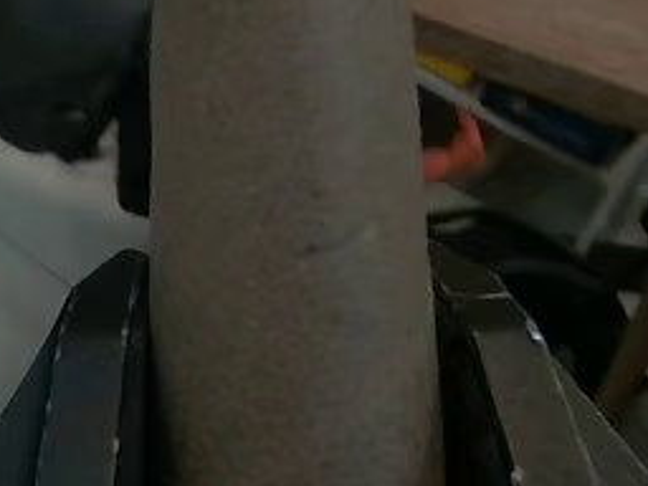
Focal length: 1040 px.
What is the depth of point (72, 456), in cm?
6.9
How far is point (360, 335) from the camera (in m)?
0.075
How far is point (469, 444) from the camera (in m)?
0.073
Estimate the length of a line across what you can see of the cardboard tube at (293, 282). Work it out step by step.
Physical span ≈ 2.2 cm
Opposite edges: (153, 282), (429, 282)
Apparent span = 429 − 153 = 276 px
